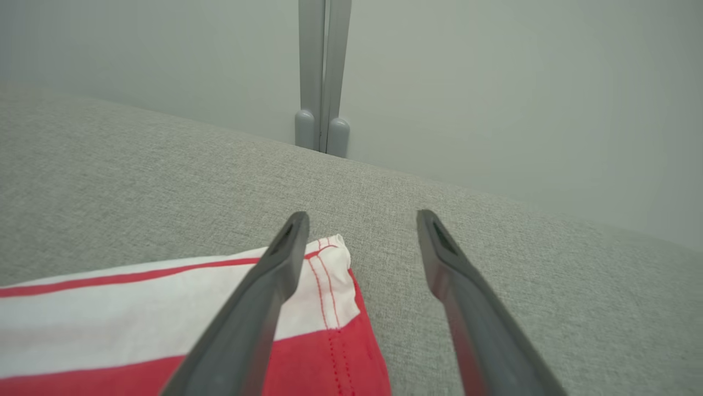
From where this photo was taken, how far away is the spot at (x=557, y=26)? Maybe 339 millimetres.
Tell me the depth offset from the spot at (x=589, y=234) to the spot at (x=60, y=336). -112 millimetres, approximately.
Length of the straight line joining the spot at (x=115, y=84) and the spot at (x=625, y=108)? Looks like 933 millimetres.
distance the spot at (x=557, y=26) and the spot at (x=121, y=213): Just about 502 millimetres.
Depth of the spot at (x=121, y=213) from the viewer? The camera is 161 millimetres from the spot at (x=121, y=213).
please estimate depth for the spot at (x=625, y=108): Estimated at 383 millimetres.
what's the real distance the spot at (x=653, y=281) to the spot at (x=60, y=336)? My estimate is 363 millimetres.
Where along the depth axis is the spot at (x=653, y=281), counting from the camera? I'd estimate 193 millimetres.
